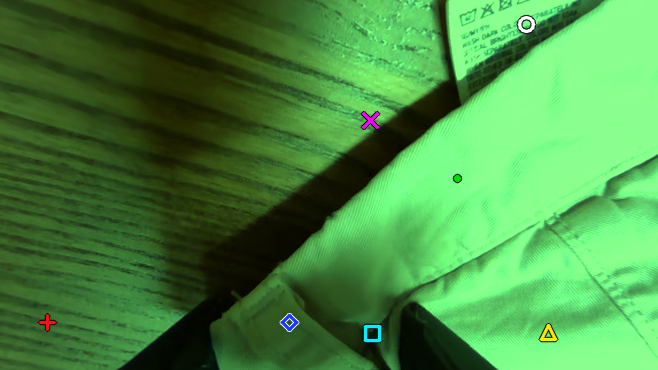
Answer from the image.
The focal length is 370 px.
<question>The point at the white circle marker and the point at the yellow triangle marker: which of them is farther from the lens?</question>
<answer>The point at the yellow triangle marker</answer>
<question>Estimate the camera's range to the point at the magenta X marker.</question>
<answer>85 mm</answer>
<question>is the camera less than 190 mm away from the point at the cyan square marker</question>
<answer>Yes</answer>
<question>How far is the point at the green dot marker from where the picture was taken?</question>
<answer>87 mm</answer>
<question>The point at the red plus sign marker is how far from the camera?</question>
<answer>91 mm</answer>
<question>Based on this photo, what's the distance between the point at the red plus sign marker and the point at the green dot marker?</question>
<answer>108 mm</answer>
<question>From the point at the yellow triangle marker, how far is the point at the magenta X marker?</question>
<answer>81 mm</answer>
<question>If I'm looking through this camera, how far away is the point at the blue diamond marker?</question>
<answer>85 mm</answer>
